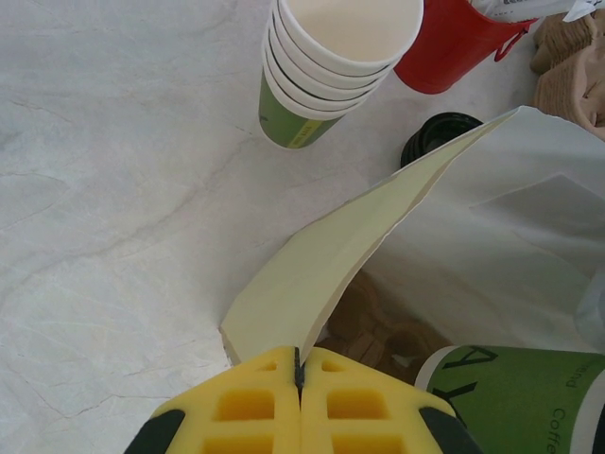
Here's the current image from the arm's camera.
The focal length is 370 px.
The camera is separated from pixel (284, 72) by 24.2 cm.
The camera is separated from pixel (27, 16) by 32.9 cm.
The camera is separated from pixel (369, 145) by 39.2 cm.
The camera is separated from pixel (584, 40) by 38.4 cm.
The camera is separated from pixel (48, 299) by 29.8 cm.
